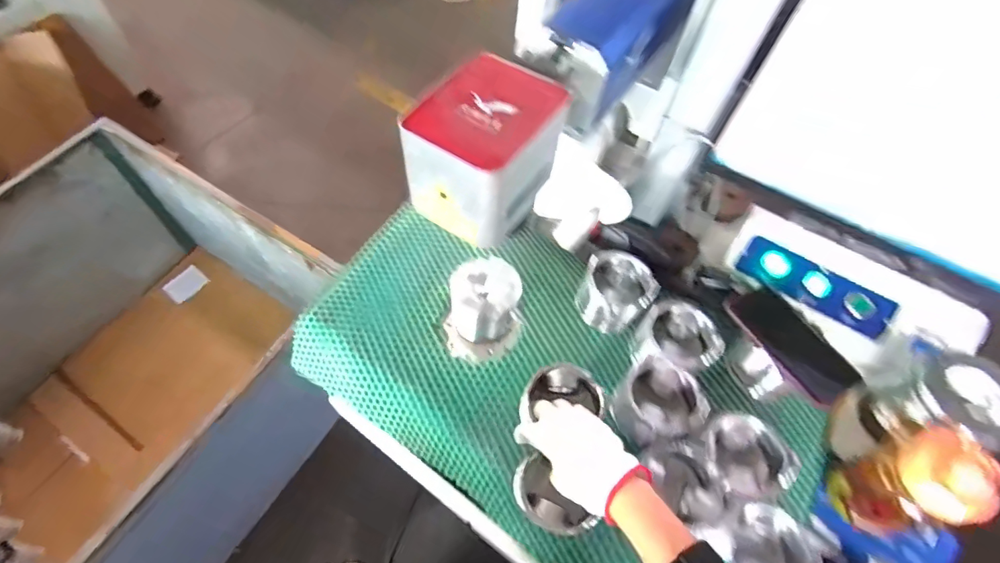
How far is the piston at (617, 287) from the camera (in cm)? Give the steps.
Edges: (642, 261), (583, 320)
Physical size ≈ 12.5 cm
Apparent size = √((642 − 583)² + (320 − 261)²) = 83 px
Focal length ≈ 490 px
Distance = focal length × physical size / apparent size = 490 × 12.5 / 83 = 73.8 cm
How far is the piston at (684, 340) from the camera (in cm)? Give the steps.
Edges: (633, 343), (725, 344)
Physical size ≈ 12.8 cm
Apparent size = √((725 − 633)² + (344 − 343)²) = 92 px
Distance = focal length × physical size / apparent size = 490 × 12.8 / 92 = 68.2 cm
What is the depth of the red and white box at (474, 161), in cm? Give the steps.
Edges: (516, 64), (436, 225)
Physical size ≈ 15.7 cm
Apparent size = √((516 − 436)² + (225 − 64)²) = 180 px
Distance = focal length × physical size / apparent size = 490 × 15.7 / 180 = 42.7 cm
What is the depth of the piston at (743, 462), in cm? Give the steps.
Edges: (712, 418), (780, 496)
Physical size ≈ 12.7 cm
Apparent size = √((780 − 712)² + (496 − 418)²) = 103 px
Distance = focal length × physical size / apparent size = 490 × 12.7 / 103 = 60.4 cm
